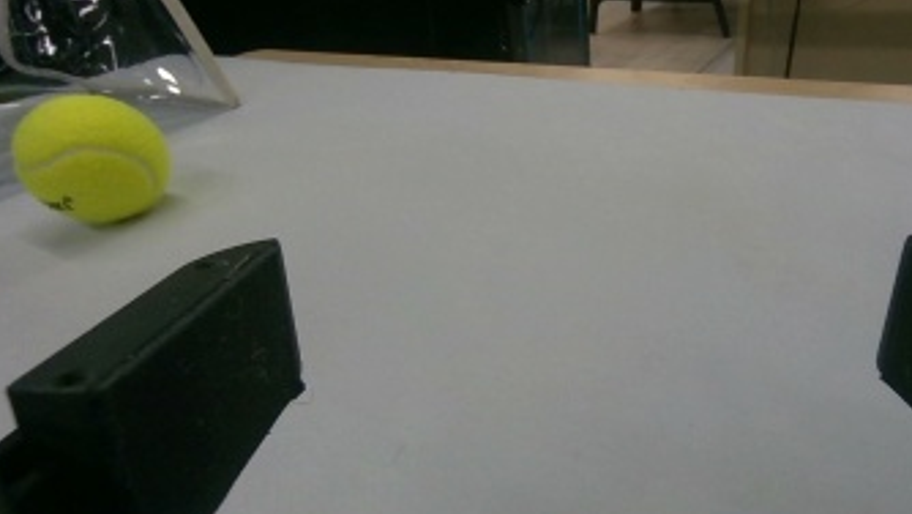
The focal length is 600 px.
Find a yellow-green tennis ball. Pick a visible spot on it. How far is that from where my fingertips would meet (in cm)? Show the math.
Where the fingertips would meet: pixel (592, 305), depth ≈ 11.2 cm
Yellow-green tennis ball: pixel (88, 149), depth ≈ 28.7 cm
Ahead = object depth - fingertip depth = 28.7 - 11.2 = 17.5 cm
Right of the fingertips ≈ -23.1 cm
Down from the fingertips ≈ -6.6 cm
Total distance = √(ahead² + right² + down²) = √(17.5² + (-23.1)² + (-6.6)²) = 29.7 cm
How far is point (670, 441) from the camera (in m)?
0.165
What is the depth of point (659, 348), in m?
0.195
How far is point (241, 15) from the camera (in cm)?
105.9
